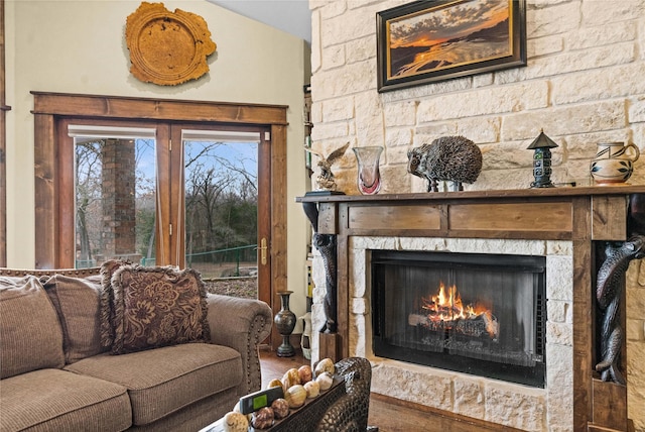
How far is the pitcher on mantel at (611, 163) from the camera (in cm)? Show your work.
Opposite edges: (592, 159), (638, 159)
True size across the line of sight ~ 21.1 cm
Apparent size = 638 - 592 = 46 px
Focal length ~ 460 px
Distance from the camera = focal length * true size / apparent size = 460 * 21.1 / 46 = 211.0 cm
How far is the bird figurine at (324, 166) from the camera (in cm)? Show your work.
Opposite edges: (348, 141), (315, 189)
True size across the line of sight ~ 38.4 cm
Apparent size = sqrt((348 - 315)**2 + (189 - 141)**2) = 58 px
Distance from the camera = focal length * true size / apparent size = 460 * 38.4 / 58 = 304.6 cm
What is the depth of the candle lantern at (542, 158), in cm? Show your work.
Opposite edges: (542, 129), (542, 188)
True size across the line of sight ~ 29.1 cm
Apparent size = 188 - 129 = 59 px
Distance from the camera = focal length * true size / apparent size = 460 * 29.1 / 59 = 226.9 cm
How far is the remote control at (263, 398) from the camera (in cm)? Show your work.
Opposite edges: (238, 407), (283, 391)
True size across the line of sight ~ 14.1 cm
Apparent size = sqrt((283 - 238)**2 + (407 - 391)**2) = 48 px
Distance from the camera = focal length * true size / apparent size = 460 * 14.1 / 48 = 135.1 cm
